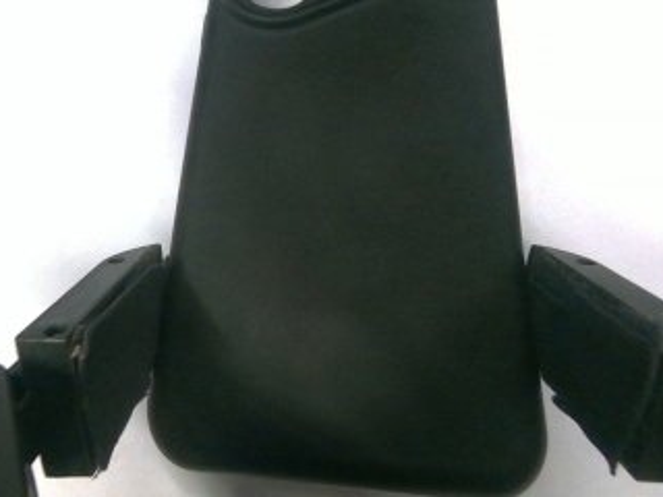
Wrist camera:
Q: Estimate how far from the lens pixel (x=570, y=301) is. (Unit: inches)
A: Estimated at 3.1 in.
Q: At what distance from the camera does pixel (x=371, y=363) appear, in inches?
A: About 3.4 in.
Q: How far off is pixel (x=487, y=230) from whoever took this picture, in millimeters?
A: Maybe 94 mm.
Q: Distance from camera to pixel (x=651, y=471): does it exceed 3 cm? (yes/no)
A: yes
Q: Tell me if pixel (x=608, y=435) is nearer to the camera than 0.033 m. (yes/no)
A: no
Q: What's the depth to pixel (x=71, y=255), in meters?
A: 0.108 m from the camera.
